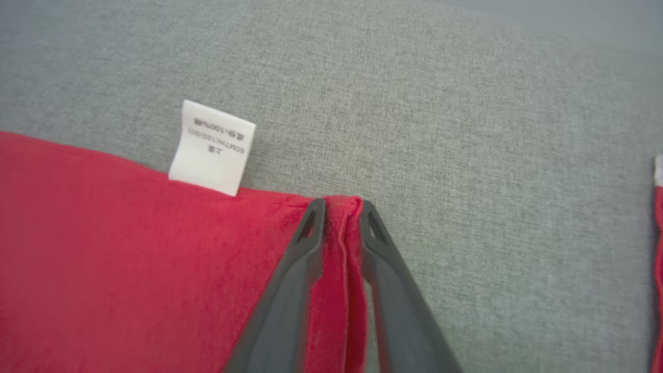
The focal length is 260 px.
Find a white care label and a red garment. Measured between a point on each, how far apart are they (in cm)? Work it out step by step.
White care label: at (208, 165), depth: about 9.9 cm
Red garment: at (141, 254), depth: about 9.5 cm
Offset across the image: about 4.2 cm
Depth offset = 9.9 - 9.5 = 0.4 cm
Distance = sqrt(offset across the image^2 + depth offset^2) = sqrt(4.2^2 + 0.4^2) = 4.2 cm
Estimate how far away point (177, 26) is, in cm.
14.2
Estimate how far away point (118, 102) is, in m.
0.120
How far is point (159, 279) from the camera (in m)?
0.093
